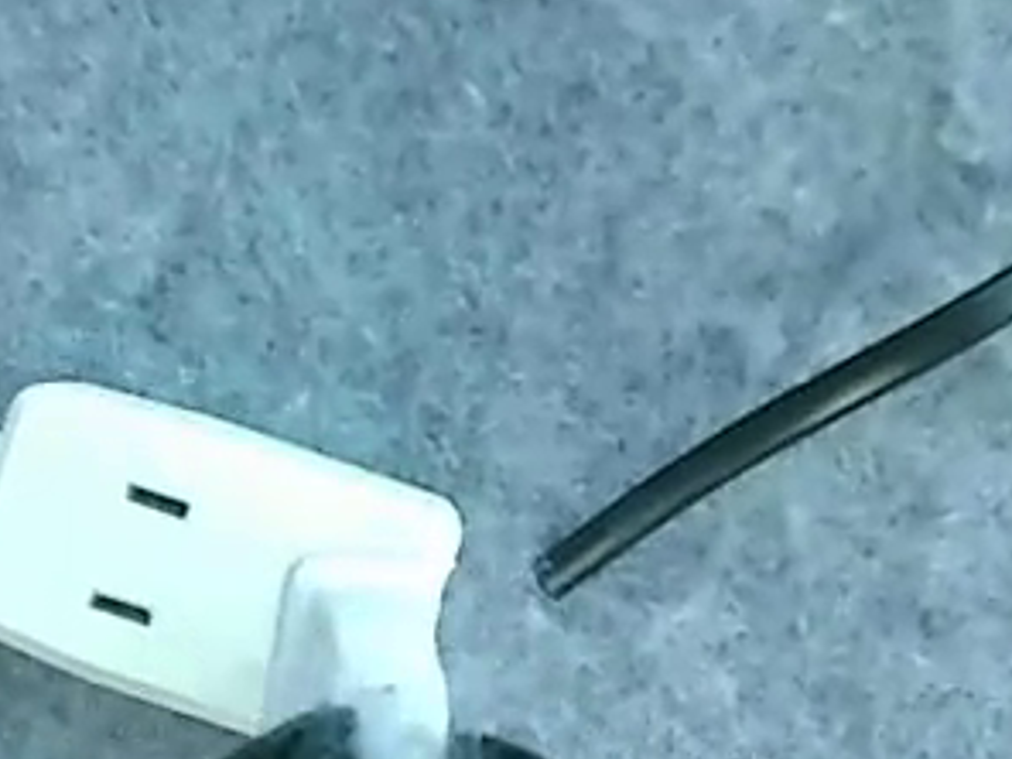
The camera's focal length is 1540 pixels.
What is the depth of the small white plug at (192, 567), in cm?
15.1
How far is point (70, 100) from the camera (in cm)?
17.4
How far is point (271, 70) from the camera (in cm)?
17.4
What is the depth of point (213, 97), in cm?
17.4
